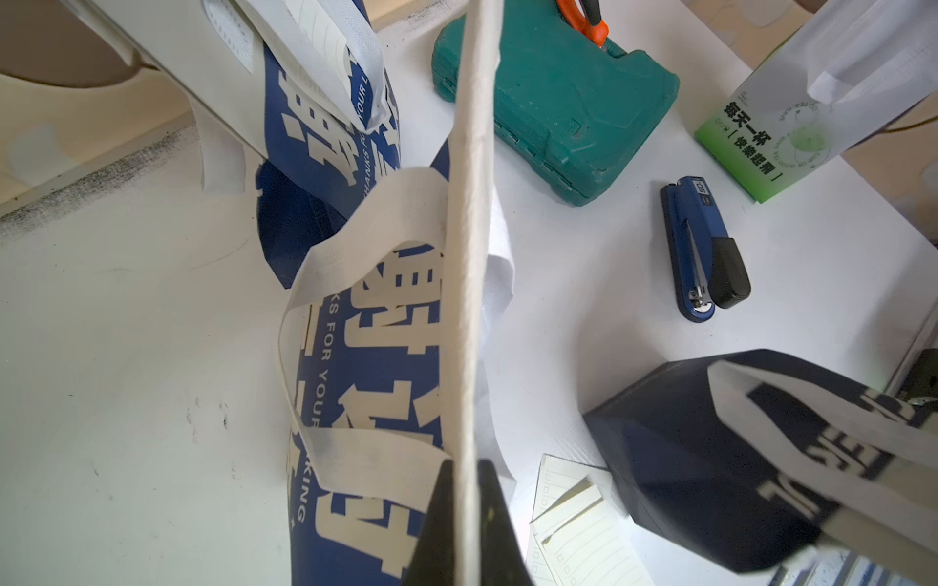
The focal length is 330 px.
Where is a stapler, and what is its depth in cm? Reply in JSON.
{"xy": [711, 279], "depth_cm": 32.9}
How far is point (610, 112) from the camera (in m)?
0.352
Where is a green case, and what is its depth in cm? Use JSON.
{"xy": [584, 100], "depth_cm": 35.1}
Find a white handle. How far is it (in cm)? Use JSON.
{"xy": [747, 418], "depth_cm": 21.7}
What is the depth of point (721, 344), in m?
0.362
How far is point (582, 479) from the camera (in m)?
0.306
